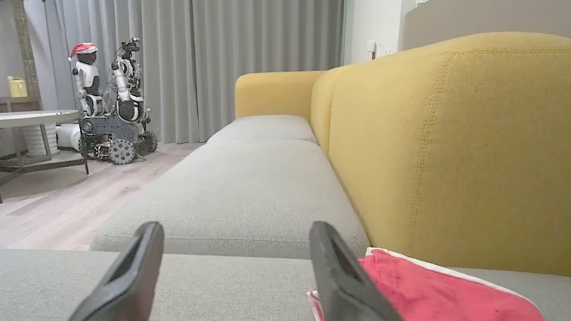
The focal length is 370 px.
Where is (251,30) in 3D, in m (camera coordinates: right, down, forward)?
(-0.327, -1.215, 3.655)

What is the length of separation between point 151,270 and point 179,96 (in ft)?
12.70

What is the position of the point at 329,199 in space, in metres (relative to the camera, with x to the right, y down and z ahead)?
(0.099, 0.089, 0.869)

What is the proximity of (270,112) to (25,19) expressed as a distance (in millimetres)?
2280

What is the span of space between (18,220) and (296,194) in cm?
150.8

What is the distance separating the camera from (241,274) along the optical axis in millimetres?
448

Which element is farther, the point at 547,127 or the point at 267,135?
the point at 267,135

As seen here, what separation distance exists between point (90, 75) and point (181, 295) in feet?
11.78

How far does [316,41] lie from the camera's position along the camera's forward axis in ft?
12.09

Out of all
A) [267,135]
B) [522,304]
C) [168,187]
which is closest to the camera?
[522,304]

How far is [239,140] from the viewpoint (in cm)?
165.0

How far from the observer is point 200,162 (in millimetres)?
1181

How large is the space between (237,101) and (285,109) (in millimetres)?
386

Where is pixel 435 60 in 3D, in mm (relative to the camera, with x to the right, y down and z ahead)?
(225, -150, 624)

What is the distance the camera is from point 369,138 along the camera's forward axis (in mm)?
866

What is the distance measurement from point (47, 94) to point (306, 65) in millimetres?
2525

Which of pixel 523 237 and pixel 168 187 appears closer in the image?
pixel 523 237

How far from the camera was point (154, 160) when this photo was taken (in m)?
2.94

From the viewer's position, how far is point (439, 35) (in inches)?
55.23

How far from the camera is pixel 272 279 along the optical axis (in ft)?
1.43

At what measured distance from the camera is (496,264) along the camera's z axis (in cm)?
60.9

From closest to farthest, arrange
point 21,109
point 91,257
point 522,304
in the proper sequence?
point 522,304, point 91,257, point 21,109
